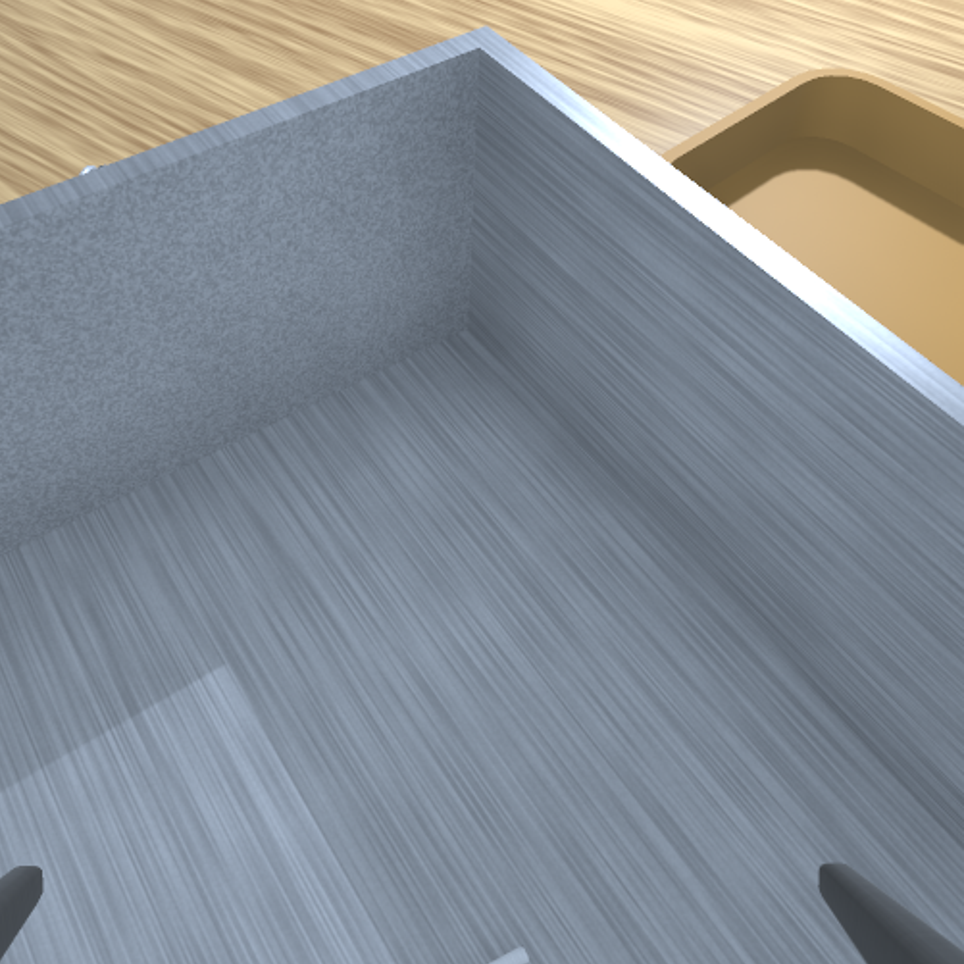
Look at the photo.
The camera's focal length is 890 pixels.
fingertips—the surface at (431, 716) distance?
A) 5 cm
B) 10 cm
B)
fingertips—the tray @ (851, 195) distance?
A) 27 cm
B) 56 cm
A)
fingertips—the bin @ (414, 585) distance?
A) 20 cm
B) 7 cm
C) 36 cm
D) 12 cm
D)
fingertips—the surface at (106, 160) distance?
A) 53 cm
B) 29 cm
B)
